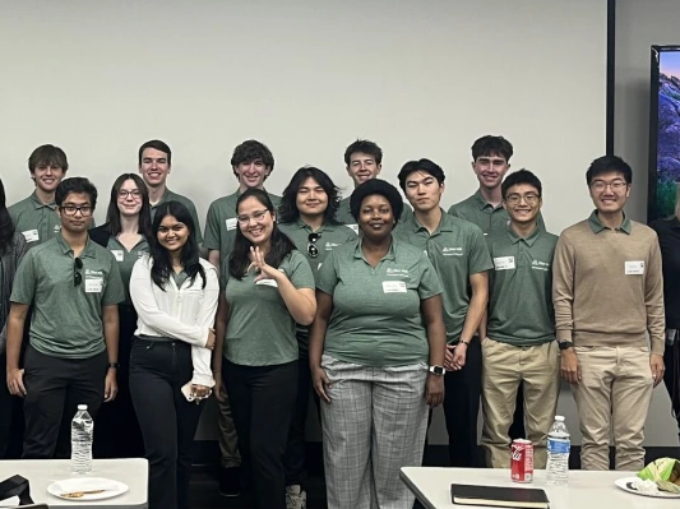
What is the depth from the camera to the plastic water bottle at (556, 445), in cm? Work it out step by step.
Edge pixels: (560, 414), (556, 484)
True span parallel to the image plane ≈ 21.9 cm
Span in the image = √((560 - 556)² + (484 - 414)²) = 70 px
Focal length ≈ 1010 px
Depth = focal length × true span / span in the image = 1010 × 21.9 / 70 = 316.0 cm
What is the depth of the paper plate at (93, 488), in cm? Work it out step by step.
Edge pixels: (47, 488), (128, 488)
True span parallel to the image plane ≈ 23.5 cm
Span in the image = 128 - 47 = 81 px
Depth = focal length × true span / span in the image = 1010 × 23.5 / 81 = 293.0 cm
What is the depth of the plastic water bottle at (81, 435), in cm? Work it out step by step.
Edge pixels: (81, 403), (81, 475)
True span parallel to the image plane ≈ 22.3 cm
Span in the image = 475 - 403 = 72 px
Depth = focal length × true span / span in the image = 1010 × 22.3 / 72 = 312.8 cm
